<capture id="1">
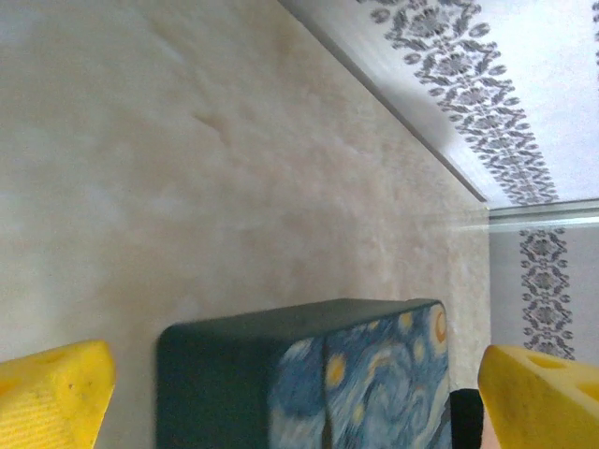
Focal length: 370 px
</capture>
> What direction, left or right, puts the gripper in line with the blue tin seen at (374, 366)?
right
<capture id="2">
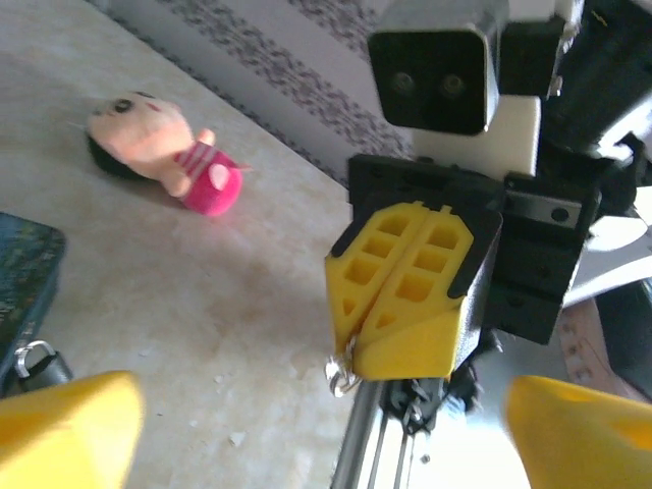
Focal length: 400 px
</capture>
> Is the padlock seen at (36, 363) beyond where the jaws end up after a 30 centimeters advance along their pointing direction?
no
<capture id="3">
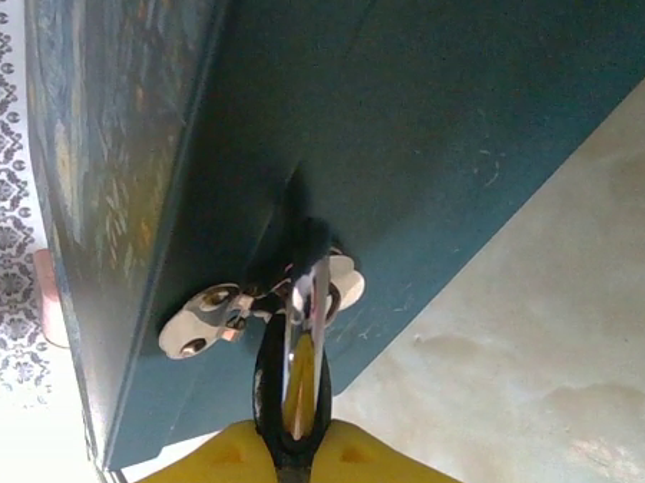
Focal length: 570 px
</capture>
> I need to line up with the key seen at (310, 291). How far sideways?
right 0.4 centimeters
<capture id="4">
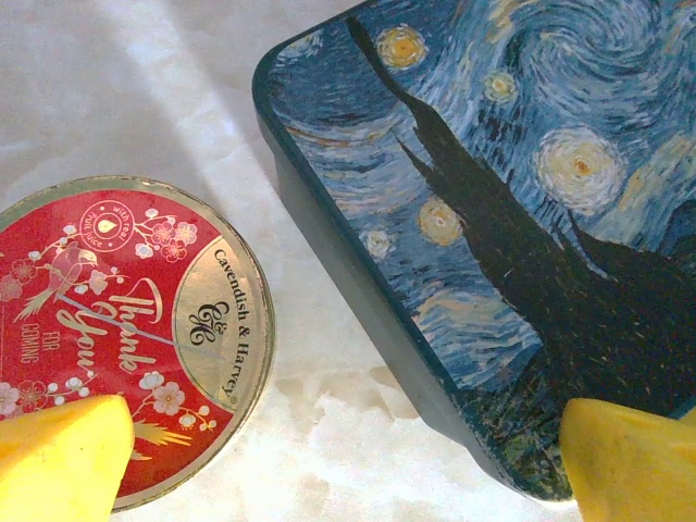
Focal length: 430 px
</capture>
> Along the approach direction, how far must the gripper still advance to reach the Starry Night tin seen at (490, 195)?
3.2 centimeters
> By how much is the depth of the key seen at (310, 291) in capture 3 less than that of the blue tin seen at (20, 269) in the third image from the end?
20.7 centimeters
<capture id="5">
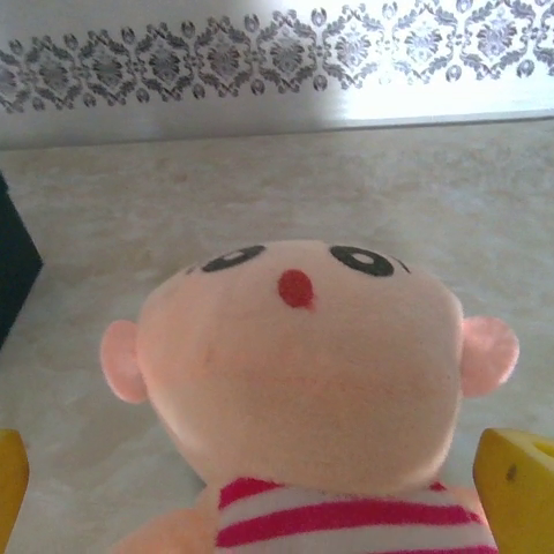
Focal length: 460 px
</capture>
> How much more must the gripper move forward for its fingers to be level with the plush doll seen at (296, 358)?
3.4 centimeters
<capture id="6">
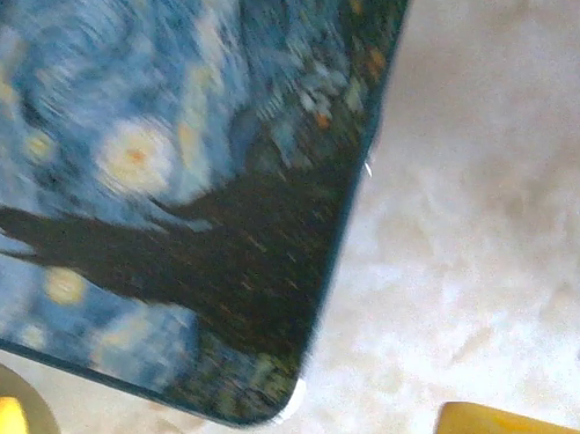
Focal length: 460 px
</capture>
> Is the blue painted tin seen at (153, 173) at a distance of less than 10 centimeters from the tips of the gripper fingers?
yes
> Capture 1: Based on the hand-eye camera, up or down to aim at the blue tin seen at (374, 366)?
down
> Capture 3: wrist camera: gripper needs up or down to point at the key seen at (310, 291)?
up
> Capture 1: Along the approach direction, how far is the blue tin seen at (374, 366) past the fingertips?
5.7 centimeters
